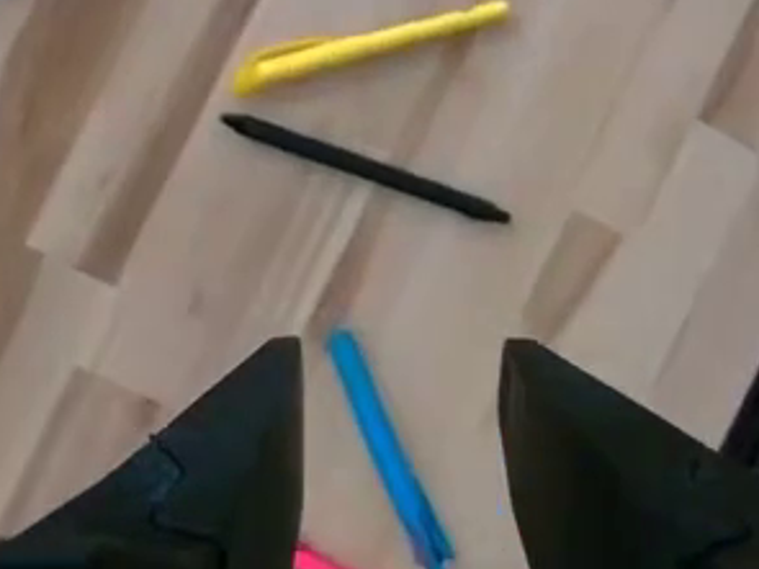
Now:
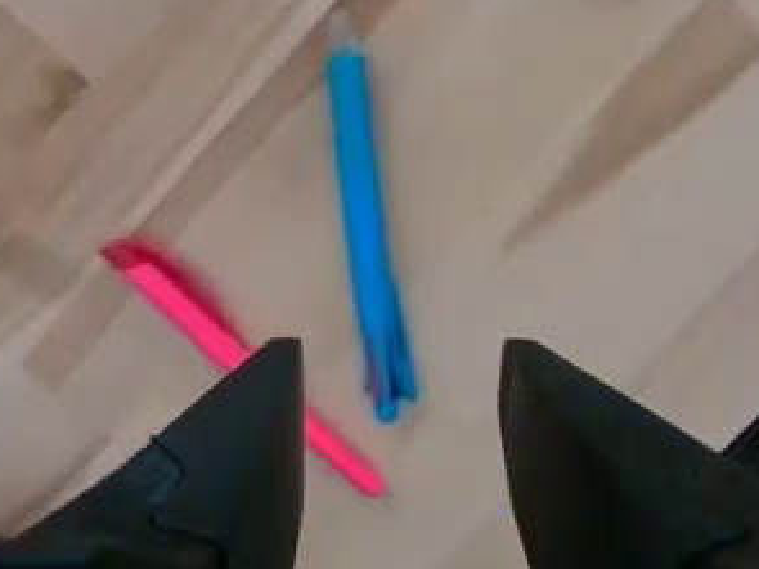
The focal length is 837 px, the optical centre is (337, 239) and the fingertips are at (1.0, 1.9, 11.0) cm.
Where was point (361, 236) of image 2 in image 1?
[383, 454]
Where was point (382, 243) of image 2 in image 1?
[398, 452]
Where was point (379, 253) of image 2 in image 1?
[398, 459]
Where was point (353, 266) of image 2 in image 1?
[384, 476]
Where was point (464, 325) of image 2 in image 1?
[472, 491]
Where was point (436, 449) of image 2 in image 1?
out of view
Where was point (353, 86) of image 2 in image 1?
[348, 351]
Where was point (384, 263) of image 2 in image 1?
[404, 465]
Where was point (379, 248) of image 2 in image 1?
[397, 456]
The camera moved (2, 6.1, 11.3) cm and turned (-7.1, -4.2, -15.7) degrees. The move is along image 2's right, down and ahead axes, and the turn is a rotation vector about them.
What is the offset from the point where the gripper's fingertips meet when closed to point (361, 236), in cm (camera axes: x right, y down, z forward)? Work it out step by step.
Same point in image 1: (383, 454)
Lens distortion: small
Without the rotation = (383, 454) rotated by (7.1, 4.2, 15.7) degrees = (397, 361)
Parallax in y = 361 − 236 = 125 px
Pixels from centre = 361 − 239 = 122 px
Depth = (focal length × move down − pixels from centre × move ahead) ÷ parallax = (837 × 6.1 − 122 × 11.3) ÷ 125 = (5105.7 − 1378.6) ÷ 125 = 3727.1 ÷ 125 = 29.8 cm
Right of the camera = (x − centre x) × depth ÷ focal length = (361 − 337) × 29.8 ÷ 837 = 0.9 cm
Down from the camera = (y − centre y) × depth ÷ focal length = (236 − 239) × 29.8 ÷ 837 = -0.1 cm
Offset = (right, down, depth) − fingertips = (0.9, -0.1, 29.8) − (1.0, 1.9, 11.0) = (-0.1, -2.0, 18.8) cm
Would the fingertips close on that exact spot? no
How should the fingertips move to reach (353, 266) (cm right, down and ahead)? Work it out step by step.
Same point in image 1: (384, 476)
Lens distortion: small
Without the rotation = (384, 476) rotated by (7.1, 4.2, 15.7) degrees = (392, 381)
Parallax in y = 381 − 266 = 115 px
Pixels from centre = 381 − 239 = 142 px
Depth = (focal length × move down − pixels from centre × move ahead) ÷ parallax = (837 × 6.1 − 142 × 11.3) ÷ 115 = (5105.7 − 1604.6) ÷ 115 = 3501.1 ÷ 115 = 30.4 cm
Right of the camera = (x − centre x) × depth ÷ focal length = (353 − 337) × 30.4 ÷ 837 = 0.6 cm
Down from the camera = (y − centre y) × depth ÷ focal length = (266 − 239) × 30.4 ÷ 837 = 1.0 cm
Offset = (right, down, depth) − fingertips = (0.6, 1.0, 30.4) − (1.0, 1.9, 11.0) = (-0.4, -0.9, 19.4) cm
Would the fingertips close on that exact spot? no
